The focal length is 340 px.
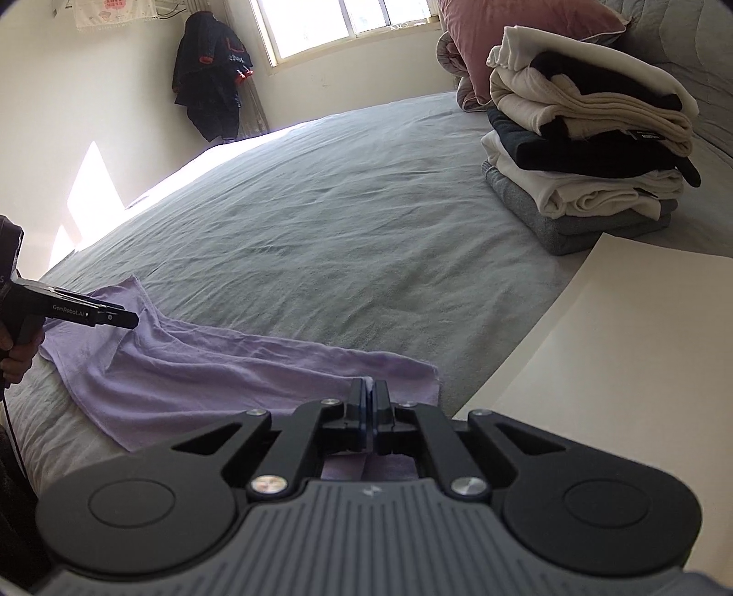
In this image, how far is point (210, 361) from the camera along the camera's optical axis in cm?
24.2

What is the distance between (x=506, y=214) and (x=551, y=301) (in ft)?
0.510

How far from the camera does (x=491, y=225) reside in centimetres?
30.9

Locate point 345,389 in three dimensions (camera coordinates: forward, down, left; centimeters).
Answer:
(17.6, 4.5, 1.2)

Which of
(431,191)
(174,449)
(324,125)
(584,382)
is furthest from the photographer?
(324,125)

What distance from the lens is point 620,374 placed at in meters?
0.135

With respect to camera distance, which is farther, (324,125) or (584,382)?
(324,125)

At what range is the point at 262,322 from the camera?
0.274 metres

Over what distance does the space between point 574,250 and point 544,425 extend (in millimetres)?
173

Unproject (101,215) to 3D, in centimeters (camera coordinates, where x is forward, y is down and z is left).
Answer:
(161.8, -56.5, 169.9)

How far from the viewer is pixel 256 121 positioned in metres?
2.520

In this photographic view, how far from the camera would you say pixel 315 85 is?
2313 mm

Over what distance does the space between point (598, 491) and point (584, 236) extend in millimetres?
255

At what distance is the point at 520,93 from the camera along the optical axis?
0.242m

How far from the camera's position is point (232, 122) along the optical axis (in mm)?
2269

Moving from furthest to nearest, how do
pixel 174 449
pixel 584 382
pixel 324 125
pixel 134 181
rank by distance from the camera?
1. pixel 134 181
2. pixel 324 125
3. pixel 584 382
4. pixel 174 449

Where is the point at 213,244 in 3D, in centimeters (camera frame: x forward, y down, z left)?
(47.3, -9.1, 23.4)

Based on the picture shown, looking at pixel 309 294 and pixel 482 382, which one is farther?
pixel 309 294

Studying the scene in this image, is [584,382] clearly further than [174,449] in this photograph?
Yes

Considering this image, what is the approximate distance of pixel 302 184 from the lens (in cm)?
58.1

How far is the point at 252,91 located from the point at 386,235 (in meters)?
2.854

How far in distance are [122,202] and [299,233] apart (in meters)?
2.159
